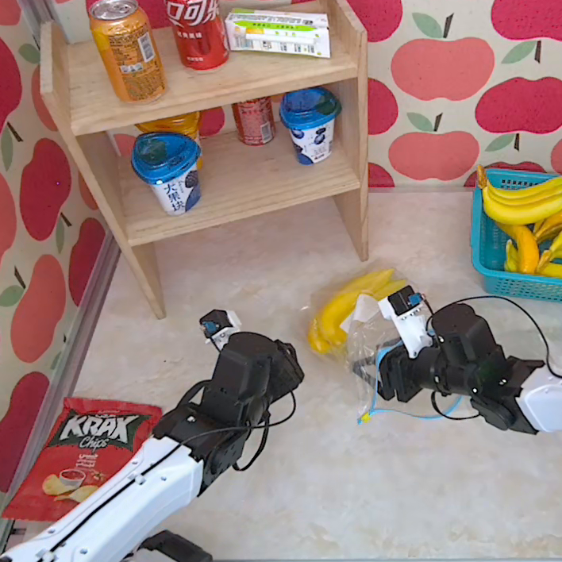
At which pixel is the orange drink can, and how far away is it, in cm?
(120, 27), 65.4 cm
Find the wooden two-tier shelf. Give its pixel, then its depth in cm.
(240, 183), 95.5 cm
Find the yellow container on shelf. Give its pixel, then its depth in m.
(186, 124), 0.893 m
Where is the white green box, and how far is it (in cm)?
(303, 33), 77.5 cm
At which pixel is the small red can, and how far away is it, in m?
(255, 119), 0.954 m
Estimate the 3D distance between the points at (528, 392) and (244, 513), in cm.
46.0
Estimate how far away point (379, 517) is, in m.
0.82
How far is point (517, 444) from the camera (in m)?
0.89
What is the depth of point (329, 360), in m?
0.93
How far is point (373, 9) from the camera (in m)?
0.98
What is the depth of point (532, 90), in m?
1.10
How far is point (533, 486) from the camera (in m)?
0.86
